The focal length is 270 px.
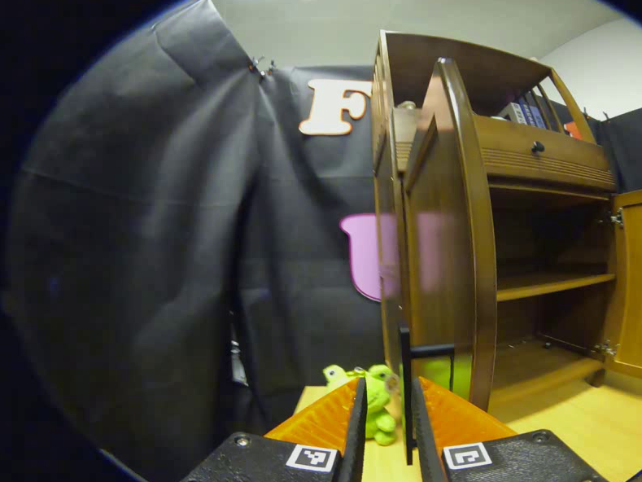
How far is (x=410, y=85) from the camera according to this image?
0.708 meters

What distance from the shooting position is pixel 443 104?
0.612ft

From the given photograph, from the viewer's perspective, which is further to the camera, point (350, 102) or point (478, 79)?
point (350, 102)

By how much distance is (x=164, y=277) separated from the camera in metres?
0.425

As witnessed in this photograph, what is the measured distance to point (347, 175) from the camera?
2.603 ft

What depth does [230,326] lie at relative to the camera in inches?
24.82

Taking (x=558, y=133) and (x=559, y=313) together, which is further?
(x=559, y=313)

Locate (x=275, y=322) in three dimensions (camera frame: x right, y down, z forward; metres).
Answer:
(-0.142, 0.262, 0.718)

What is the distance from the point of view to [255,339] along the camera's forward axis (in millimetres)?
671

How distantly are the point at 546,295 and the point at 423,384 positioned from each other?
0.866 m

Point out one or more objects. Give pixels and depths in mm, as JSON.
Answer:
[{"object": "green plush toy", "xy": [377, 400], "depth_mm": 402}]

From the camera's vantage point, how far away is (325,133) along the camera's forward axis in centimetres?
81.7

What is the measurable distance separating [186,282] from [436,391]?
1.621 feet

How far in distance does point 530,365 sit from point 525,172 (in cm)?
60.7

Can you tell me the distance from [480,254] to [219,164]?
632 millimetres

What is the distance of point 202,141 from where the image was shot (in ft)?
1.828

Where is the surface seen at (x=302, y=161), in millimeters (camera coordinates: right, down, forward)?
(-71, -288, 808)
